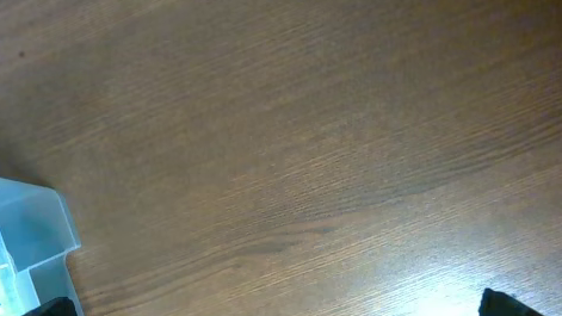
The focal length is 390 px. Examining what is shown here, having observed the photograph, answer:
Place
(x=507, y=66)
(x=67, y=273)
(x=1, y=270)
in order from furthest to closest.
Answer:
1. (x=507, y=66)
2. (x=67, y=273)
3. (x=1, y=270)

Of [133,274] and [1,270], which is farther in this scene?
[133,274]

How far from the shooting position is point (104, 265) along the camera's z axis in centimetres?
37.3

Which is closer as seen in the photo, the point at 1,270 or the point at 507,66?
the point at 1,270

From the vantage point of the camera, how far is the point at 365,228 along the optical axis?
0.38 meters

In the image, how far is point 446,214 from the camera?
0.38m

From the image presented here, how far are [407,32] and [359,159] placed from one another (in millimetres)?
136

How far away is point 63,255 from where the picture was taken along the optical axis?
1.215 feet

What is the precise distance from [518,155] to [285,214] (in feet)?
0.77

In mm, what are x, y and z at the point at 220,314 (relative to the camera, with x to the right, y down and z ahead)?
(-60, 153, 369)

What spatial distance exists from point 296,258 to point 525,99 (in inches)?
10.77

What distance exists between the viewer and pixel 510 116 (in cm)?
39.1

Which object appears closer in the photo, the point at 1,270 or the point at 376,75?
the point at 1,270

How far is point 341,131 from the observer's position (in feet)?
1.27

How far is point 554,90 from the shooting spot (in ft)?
1.29

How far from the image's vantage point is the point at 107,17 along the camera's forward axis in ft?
1.31

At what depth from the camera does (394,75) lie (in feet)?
1.29

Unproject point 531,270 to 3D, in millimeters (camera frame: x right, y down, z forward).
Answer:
(241, 108, 376)

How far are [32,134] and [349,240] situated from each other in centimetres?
33.8

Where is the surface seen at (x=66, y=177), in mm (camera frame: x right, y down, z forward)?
(-219, 19, 382)

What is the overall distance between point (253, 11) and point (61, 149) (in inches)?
9.51

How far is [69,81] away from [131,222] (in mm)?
159

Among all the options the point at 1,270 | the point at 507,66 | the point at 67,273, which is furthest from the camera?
the point at 507,66
